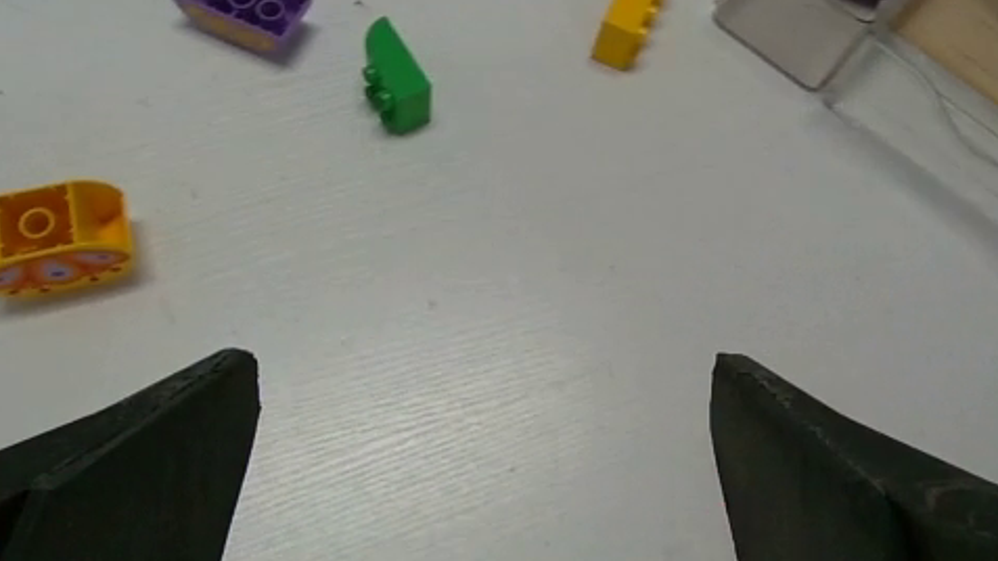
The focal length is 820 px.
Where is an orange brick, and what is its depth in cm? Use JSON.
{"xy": [49, 237], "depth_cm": 33.9}
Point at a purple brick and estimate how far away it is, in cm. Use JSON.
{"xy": [243, 3], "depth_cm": 42.5}
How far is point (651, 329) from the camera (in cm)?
39.8
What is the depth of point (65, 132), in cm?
40.0
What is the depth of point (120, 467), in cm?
9.9
